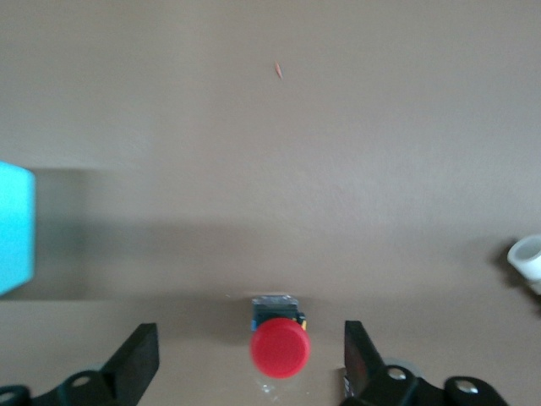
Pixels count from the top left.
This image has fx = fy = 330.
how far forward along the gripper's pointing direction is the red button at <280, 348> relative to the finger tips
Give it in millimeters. 46
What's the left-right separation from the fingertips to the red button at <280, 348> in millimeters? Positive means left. -15
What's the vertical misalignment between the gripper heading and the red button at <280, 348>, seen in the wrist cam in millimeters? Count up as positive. -34
